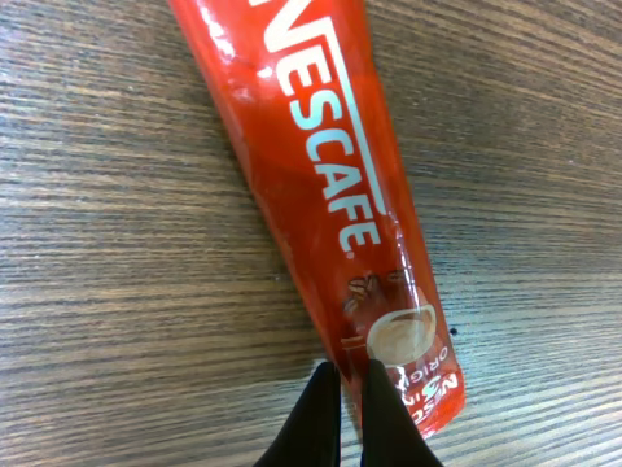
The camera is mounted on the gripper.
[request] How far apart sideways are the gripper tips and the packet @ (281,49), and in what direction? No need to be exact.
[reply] Left: 1 centimetre.
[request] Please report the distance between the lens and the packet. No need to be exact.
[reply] 6 centimetres.
